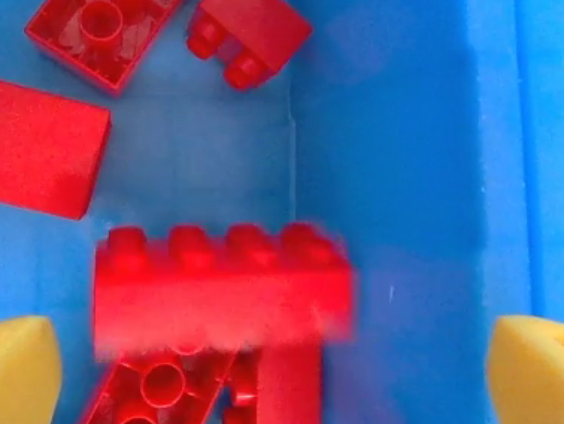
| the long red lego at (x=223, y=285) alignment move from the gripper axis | left by 1.2 cm, down by 2.2 cm |
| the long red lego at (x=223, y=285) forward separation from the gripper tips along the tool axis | 4.0 cm |
